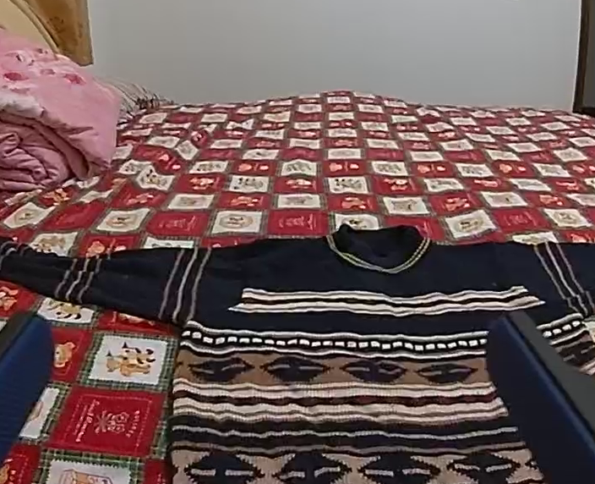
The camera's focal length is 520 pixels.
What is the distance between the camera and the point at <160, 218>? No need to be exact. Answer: approximately 83 centimeters
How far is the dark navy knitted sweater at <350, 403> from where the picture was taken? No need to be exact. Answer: approximately 46 centimeters
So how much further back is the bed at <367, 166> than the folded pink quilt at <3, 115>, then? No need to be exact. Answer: approximately 20 centimeters
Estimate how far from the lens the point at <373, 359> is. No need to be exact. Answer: approximately 52 centimeters
